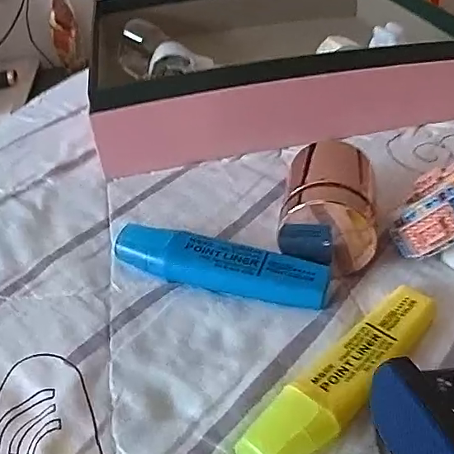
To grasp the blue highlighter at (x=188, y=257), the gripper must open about 24 mm.
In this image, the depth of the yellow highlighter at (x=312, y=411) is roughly 156 mm.
